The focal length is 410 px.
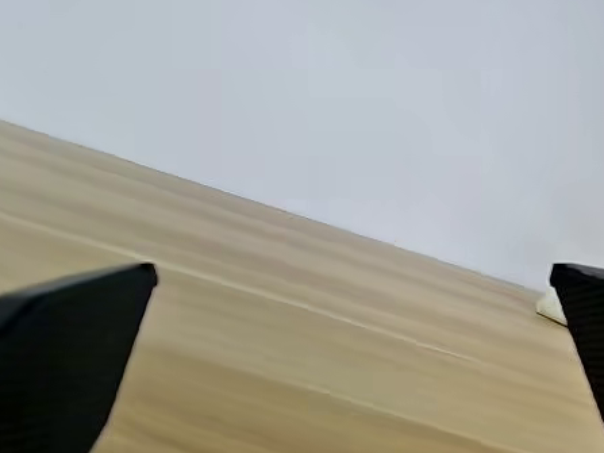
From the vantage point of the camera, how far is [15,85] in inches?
21.70

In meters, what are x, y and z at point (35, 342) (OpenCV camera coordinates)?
(-0.039, 0.017, 0.061)

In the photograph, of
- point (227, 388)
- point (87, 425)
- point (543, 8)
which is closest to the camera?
point (87, 425)

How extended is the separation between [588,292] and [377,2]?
0.538 metres

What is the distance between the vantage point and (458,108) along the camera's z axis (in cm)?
55.4

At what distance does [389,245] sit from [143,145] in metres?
0.373

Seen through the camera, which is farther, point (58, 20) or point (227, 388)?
point (58, 20)

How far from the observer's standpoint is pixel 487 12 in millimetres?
527

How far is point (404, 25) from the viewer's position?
21.02 inches

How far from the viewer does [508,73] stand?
54.2 cm

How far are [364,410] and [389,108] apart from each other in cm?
43.0

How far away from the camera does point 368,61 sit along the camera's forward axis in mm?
544

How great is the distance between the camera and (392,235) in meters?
0.601

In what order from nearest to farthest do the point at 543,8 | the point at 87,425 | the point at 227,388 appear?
the point at 87,425
the point at 227,388
the point at 543,8

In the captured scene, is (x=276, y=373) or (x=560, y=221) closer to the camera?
(x=276, y=373)

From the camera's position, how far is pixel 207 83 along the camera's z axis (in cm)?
55.0

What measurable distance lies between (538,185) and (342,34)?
1.116 ft

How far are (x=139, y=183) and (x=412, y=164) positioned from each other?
0.362 meters

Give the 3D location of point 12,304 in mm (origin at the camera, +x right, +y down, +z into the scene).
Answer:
(-42, 12, 61)

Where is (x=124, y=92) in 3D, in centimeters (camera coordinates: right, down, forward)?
(-23.3, -17.6, 55.3)

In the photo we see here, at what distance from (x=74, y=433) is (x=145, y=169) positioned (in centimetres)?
54.4

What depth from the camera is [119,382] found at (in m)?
0.085
